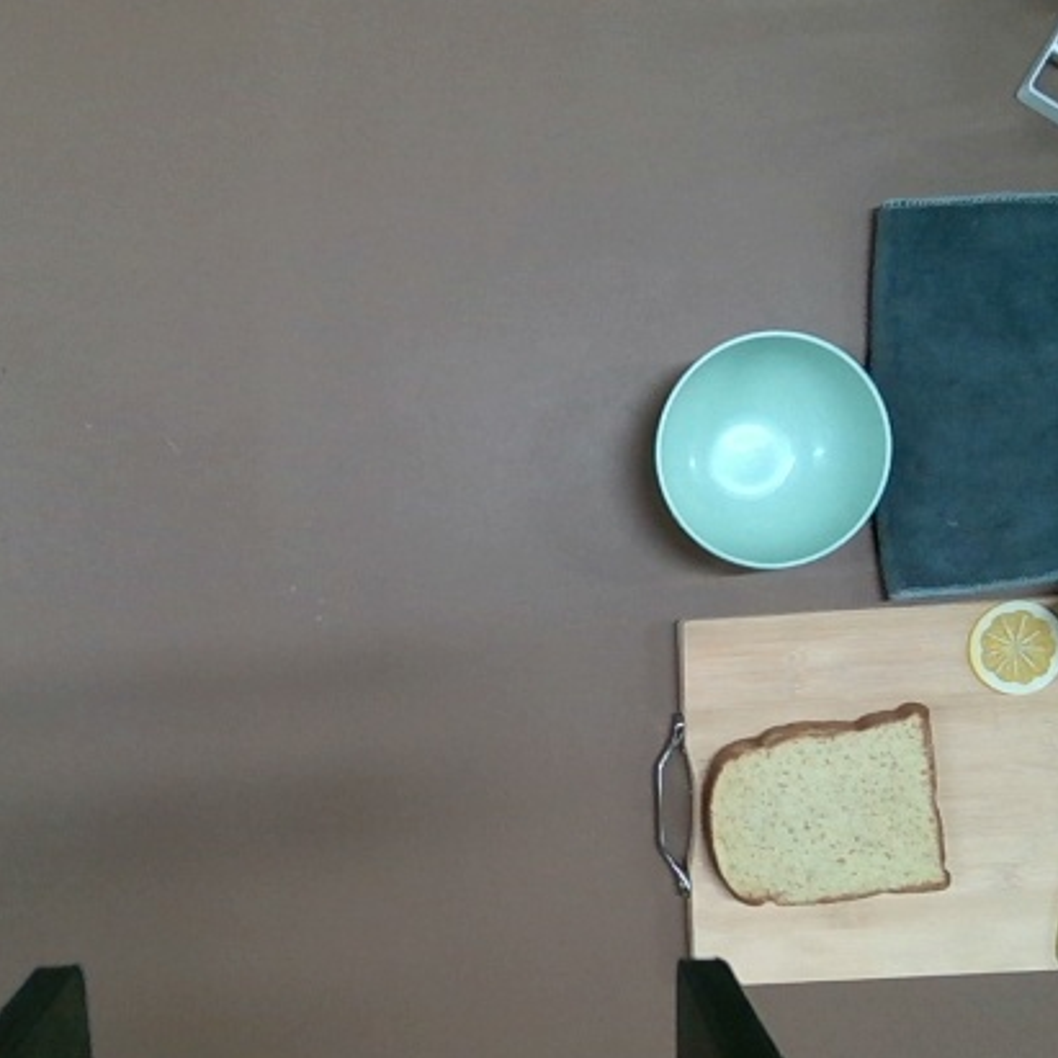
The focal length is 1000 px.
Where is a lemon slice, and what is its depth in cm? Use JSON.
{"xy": [1020, 647], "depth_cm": 60.6}
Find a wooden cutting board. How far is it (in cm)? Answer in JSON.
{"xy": [758, 675], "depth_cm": 61.5}
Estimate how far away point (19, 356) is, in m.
0.620
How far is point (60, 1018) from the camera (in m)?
0.138
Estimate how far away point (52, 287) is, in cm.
61.5
